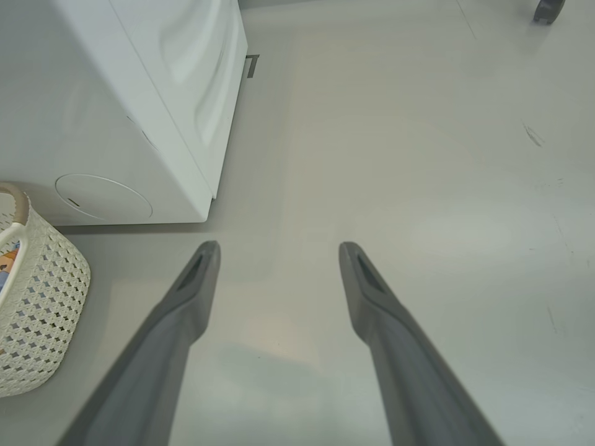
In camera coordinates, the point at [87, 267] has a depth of 390 mm.
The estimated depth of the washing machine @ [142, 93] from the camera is 269 mm.
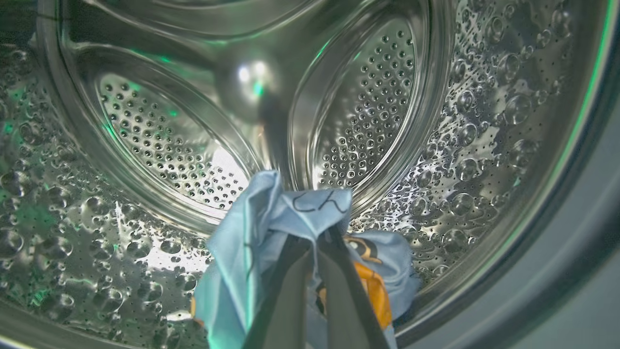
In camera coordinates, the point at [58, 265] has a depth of 187 mm.
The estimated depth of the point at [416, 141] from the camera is 286 mm.
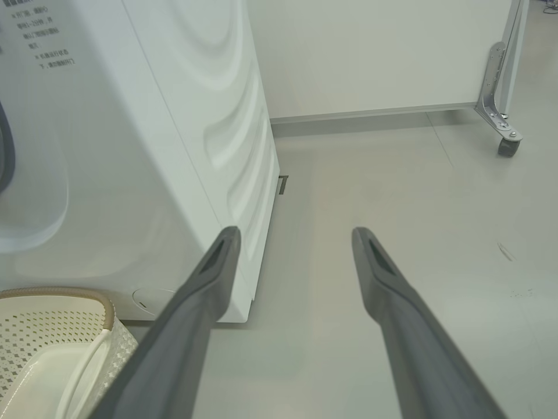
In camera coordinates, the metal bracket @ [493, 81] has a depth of 796 mm.
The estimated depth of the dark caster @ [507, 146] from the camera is 727 mm.
